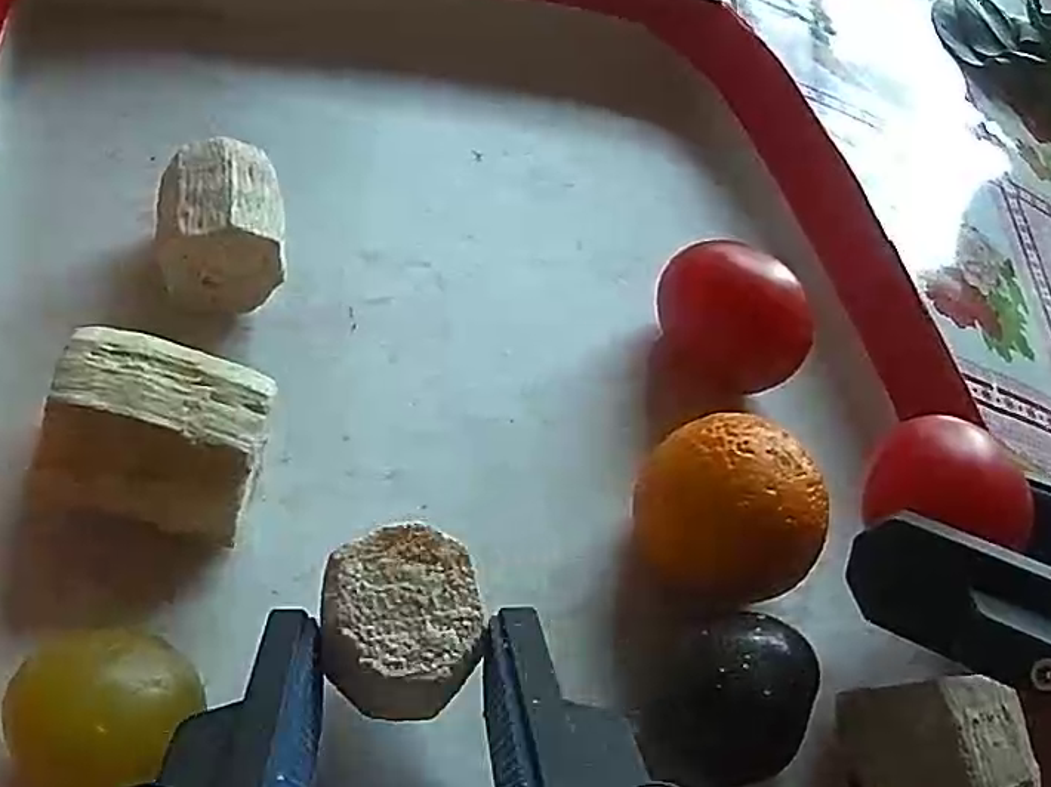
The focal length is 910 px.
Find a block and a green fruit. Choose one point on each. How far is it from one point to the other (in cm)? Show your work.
Block: pixel (151, 428), depth ≈ 12.6 cm
Green fruit: pixel (93, 709), depth ≈ 10.4 cm
Offset across the image ≈ 3.5 cm
Depth offset = 12.6 − 10.4 = 2.2 cm
Distance = √(offset across the image² + depth offset²) = √(3.5² + 2.2²) = 4.1 cm
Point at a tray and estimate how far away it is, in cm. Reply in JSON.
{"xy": [498, 135], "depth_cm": 22.0}
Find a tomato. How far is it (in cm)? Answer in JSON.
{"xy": [736, 315], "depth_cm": 17.1}
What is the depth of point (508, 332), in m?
0.184
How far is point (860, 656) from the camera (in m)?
0.157
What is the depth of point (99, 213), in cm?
17.8
